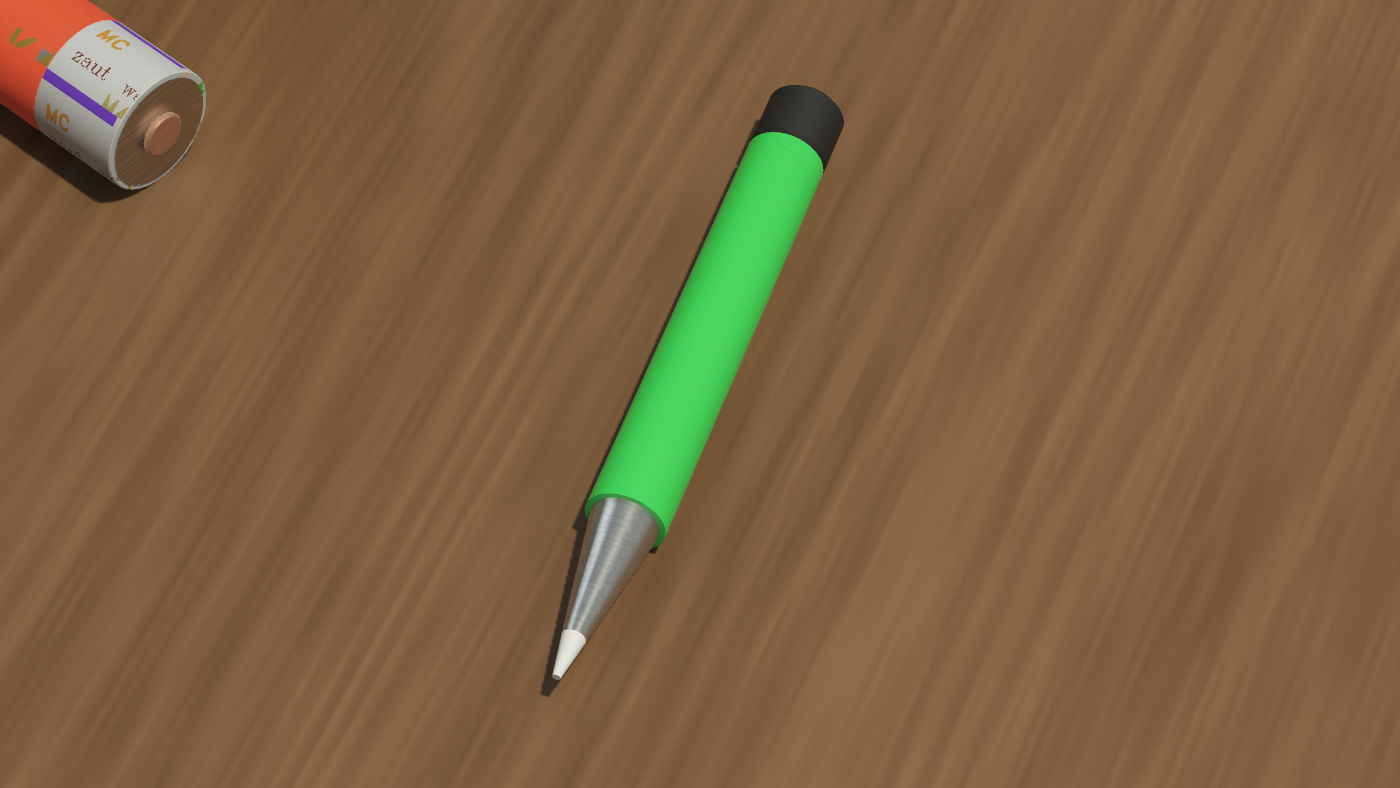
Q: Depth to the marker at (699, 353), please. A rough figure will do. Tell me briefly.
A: Somewhere near 65 cm.
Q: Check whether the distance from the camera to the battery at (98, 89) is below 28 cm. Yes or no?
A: no
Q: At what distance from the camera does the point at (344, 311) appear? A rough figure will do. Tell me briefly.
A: 67 cm or so.
